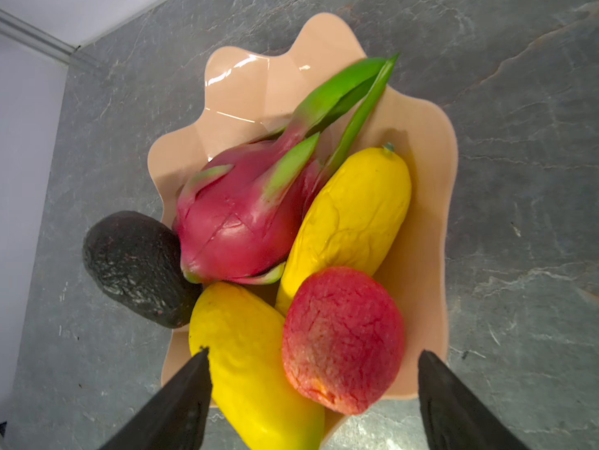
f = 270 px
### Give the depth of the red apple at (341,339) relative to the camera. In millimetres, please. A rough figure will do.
~110mm.

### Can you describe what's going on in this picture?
A wavy-edged, peach-colored dish sits on a gray, marble-like surface, filled with a magenta dragon fruit, two yellow fruits and a round red one. A dark, bumpy avocado rests at the dish's left edge. Two dark gripper fingers reach in from the bottom of the view.

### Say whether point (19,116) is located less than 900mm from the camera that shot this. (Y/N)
Y.

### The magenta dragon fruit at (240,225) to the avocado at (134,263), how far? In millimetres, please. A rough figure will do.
~86mm.

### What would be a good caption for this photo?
A robot gripper hovers over a scalloped dish of colorful fruit.

